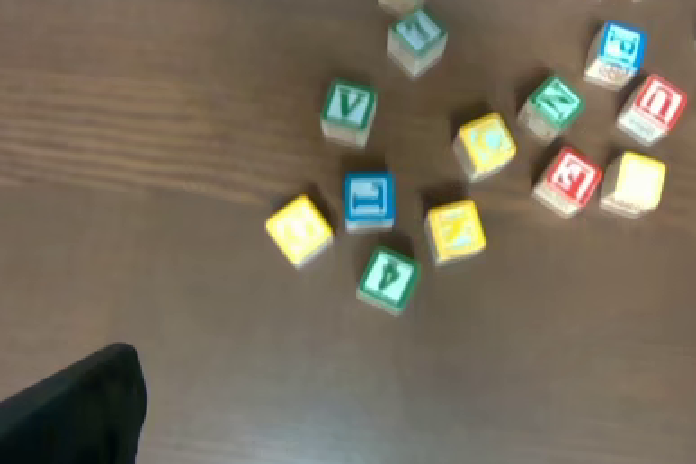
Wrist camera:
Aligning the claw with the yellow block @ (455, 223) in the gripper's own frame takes 2.4 cm to the right and 11.7 cm down.
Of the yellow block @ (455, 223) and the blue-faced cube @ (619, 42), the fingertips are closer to the yellow block.
